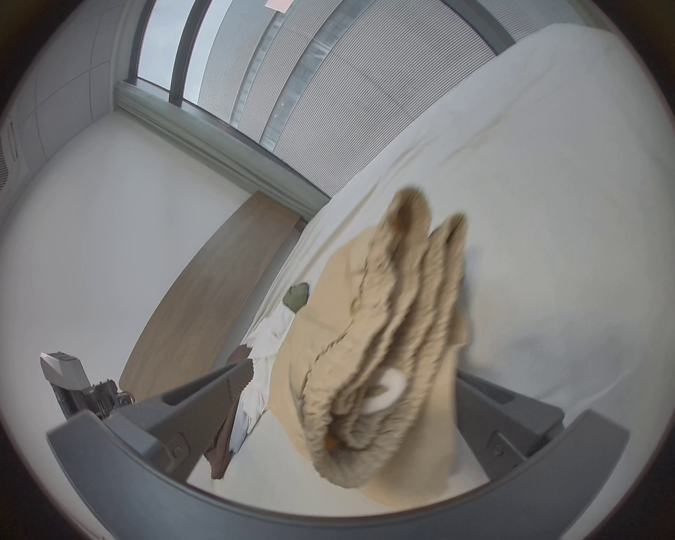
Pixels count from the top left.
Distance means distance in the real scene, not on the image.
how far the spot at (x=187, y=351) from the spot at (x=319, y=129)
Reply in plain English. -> Roughly 139.3 cm in a straight line.
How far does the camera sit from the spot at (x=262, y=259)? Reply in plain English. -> Approximately 106.7 cm.
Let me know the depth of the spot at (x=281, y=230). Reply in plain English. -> Maybe 120.5 cm.
